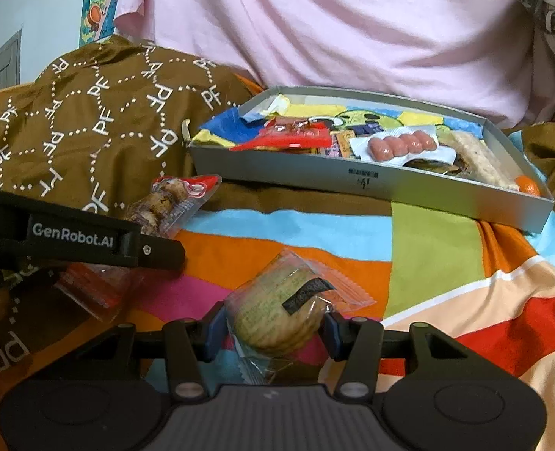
Question: Depth of the striped bedspread located at <436, 254> from the viewer? Reply in plain English.
Answer: The camera sees the striped bedspread located at <436, 254> at a depth of 17.8 centimeters.

Question: How far away does the round wrapped cookie located at <283, 311> sit from the point where this was shot? Reply in plain English.
Answer: The camera sees the round wrapped cookie located at <283, 311> at a depth of 11.2 centimeters.

Question: I'd like the distance from the camera to the grey tray located at <364, 176>. Reply in plain English.
Answer: The grey tray located at <364, 176> has a depth from the camera of 20.8 centimeters.

Question: I want to know how far the point at <103, 269> is from the camera. Reply in plain English.
Answer: The point at <103, 269> appears at a camera distance of 14.9 centimeters.

Question: what is distance of the red wrapper located at <289, 138> to the camera
Reply in plain English.
Answer: Measured from the camera, the red wrapper located at <289, 138> is 21.5 centimeters away.

Question: what's the real distance the pink pillow located at <345, 34> to the striped bedspread located at <436, 254>
Reply in plain English.
Answer: The 3D distance between the pink pillow located at <345, 34> and the striped bedspread located at <436, 254> comes to 38.7 centimeters.

Question: Which is the more faraway one, the pink pillow located at <345, 34> or the point at <83, 157>? Reply in plain English.
Answer: When the pink pillow located at <345, 34> and the point at <83, 157> are compared by camera distance, the farther is the pink pillow located at <345, 34>.

